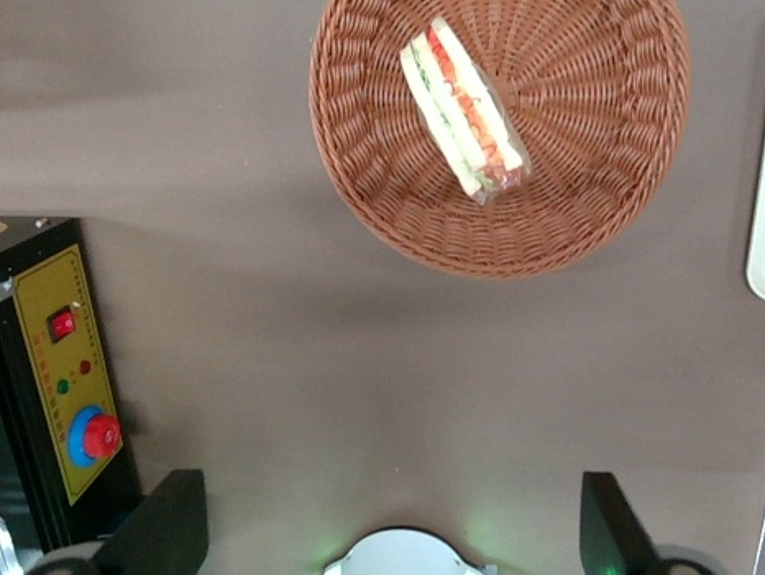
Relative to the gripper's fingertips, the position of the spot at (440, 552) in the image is lower.
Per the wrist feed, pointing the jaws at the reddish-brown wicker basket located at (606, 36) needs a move up.
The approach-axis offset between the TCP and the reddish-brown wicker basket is 38.0 centimetres.
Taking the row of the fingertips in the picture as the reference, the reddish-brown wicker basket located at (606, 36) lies above it.
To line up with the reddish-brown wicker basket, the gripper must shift right.
